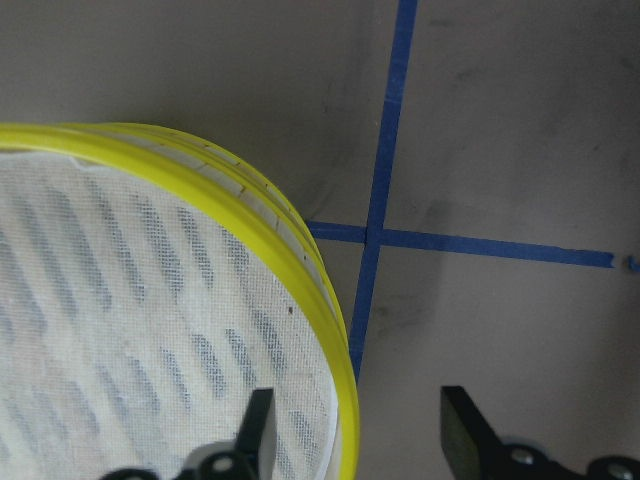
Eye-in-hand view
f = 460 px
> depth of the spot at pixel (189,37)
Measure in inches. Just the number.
9.5
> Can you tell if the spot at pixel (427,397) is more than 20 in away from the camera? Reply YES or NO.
NO
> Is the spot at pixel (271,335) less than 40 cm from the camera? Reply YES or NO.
YES
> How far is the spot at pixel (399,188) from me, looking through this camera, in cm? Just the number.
27.0
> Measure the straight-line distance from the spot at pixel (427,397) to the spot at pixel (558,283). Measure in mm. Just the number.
112
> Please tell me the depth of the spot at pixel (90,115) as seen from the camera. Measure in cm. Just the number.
24.7
